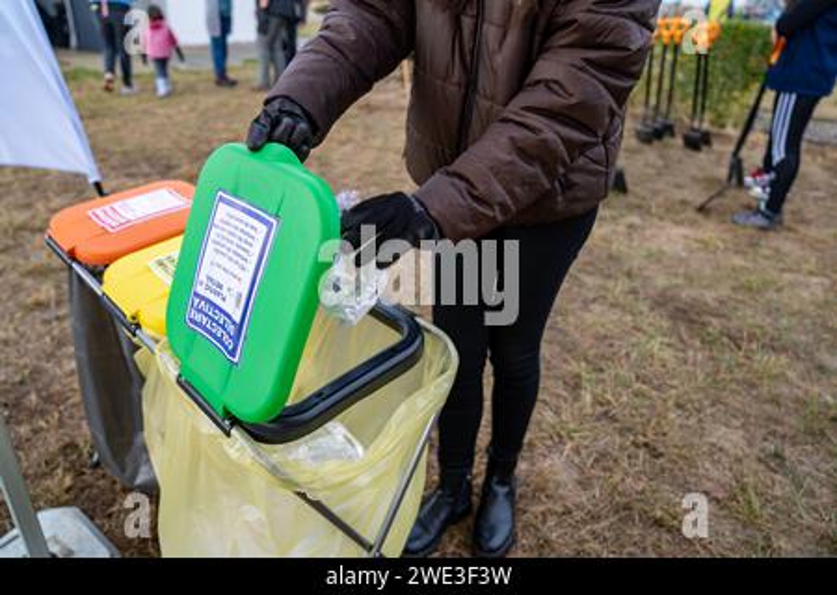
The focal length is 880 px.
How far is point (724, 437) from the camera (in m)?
2.199
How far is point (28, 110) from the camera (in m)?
1.631
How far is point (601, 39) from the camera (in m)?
1.269
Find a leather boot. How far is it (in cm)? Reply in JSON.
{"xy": [497, 512], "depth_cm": 187.1}
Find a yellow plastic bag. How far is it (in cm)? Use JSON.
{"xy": [265, 501], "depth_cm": 147.3}
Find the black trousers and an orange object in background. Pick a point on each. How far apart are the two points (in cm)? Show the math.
Black trousers: pixel (504, 343), depth: about 164.9 cm
Orange object in background: pixel (121, 222), depth: about 158.9 cm
Offset across the image: about 73.5 cm
Depth offset = 164.9 - 158.9 = 6.0 cm
Total distance = sqrt(offset across the image^2 + depth offset^2) = sqrt(73.5^2 + 6.0^2) = 73.7 cm
